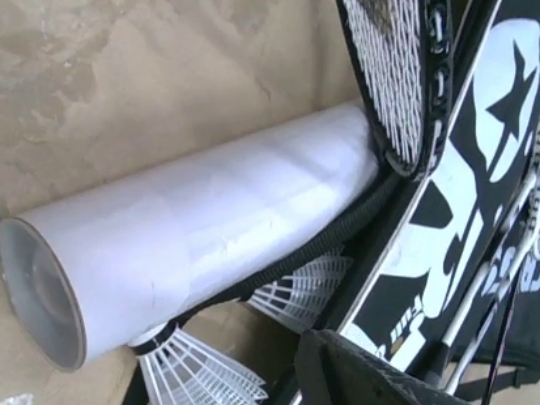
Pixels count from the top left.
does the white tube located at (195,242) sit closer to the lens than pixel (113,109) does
yep
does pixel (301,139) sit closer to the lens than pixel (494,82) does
yep
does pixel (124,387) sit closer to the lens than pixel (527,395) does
yep
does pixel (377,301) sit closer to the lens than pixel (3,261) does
nope
